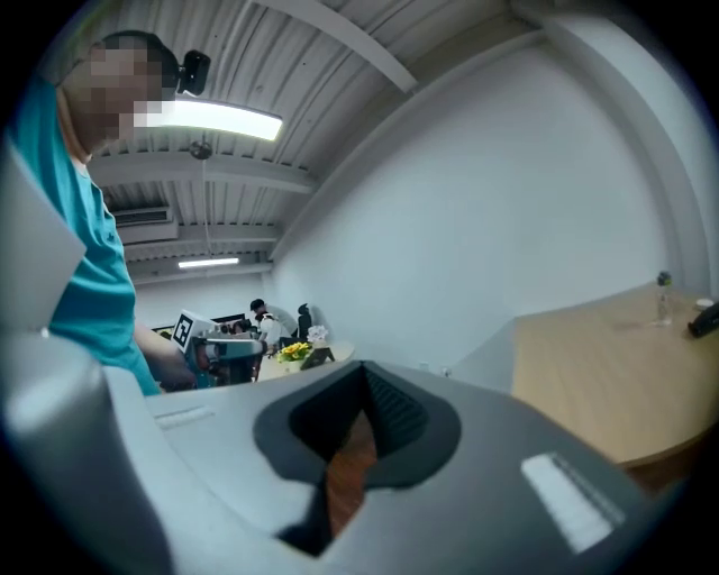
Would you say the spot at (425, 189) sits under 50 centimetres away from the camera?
no
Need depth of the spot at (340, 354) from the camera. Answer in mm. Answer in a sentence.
The range from the camera to the spot at (340, 354) is 1030 millimetres.
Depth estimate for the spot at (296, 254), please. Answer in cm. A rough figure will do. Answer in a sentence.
The spot at (296, 254) appears at a camera distance of 261 centimetres.
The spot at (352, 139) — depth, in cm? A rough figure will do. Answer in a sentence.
The camera is separated from the spot at (352, 139) by 138 centimetres.
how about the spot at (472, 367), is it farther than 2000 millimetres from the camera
no
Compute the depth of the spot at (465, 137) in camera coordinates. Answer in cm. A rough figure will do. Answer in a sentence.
From the viewpoint of this photo, the spot at (465, 137) is 79 centimetres away.
